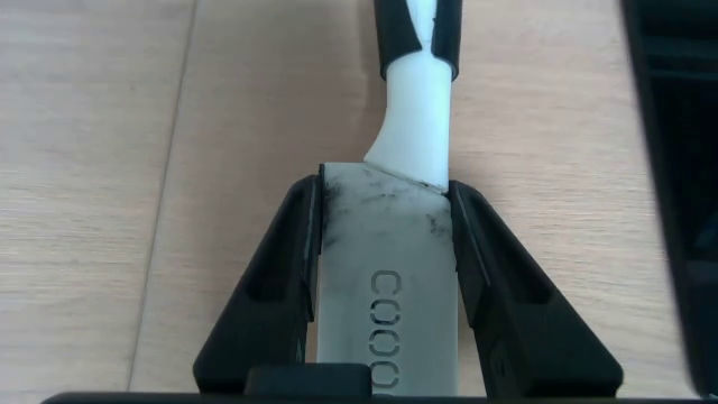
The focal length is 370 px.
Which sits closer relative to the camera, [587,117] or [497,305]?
[497,305]

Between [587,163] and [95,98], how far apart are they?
0.616 ft

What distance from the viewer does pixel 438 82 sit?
0.397 ft

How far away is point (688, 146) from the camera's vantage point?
140mm

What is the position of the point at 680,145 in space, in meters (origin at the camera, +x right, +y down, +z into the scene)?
(0.126, -0.022, 0.140)

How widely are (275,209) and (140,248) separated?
4.7 cm

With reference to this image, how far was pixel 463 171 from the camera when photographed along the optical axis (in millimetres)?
134

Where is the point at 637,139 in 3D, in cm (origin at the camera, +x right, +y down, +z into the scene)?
(11.0, -2.4, 14.1)

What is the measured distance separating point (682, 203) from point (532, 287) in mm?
97

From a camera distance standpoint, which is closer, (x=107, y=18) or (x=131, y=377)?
(x=131, y=377)

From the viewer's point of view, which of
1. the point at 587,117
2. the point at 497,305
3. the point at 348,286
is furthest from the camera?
the point at 587,117

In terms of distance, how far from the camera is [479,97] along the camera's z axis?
0.143 meters

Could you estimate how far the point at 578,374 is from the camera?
0.064m

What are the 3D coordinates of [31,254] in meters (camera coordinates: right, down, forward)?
(-0.108, 0.017, 0.121)

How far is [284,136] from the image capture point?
0.136m

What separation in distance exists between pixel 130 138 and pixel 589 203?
0.558ft

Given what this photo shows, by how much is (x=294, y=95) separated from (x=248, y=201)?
0.045m

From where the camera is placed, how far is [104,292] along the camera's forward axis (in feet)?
0.389

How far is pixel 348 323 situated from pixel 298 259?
0.032 metres

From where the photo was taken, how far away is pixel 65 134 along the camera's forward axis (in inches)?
5.23

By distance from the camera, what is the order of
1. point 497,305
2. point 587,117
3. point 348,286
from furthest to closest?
1. point 587,117
2. point 348,286
3. point 497,305

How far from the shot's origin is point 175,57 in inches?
5.64

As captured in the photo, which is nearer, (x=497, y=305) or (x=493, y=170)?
(x=497, y=305)
